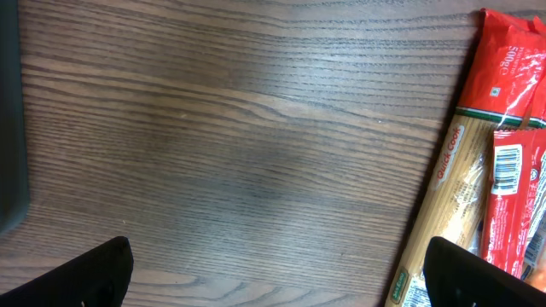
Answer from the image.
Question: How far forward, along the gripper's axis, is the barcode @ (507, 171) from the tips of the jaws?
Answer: Estimated 0.082 metres.

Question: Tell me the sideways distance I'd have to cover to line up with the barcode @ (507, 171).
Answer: That's 0.150 metres to the right.

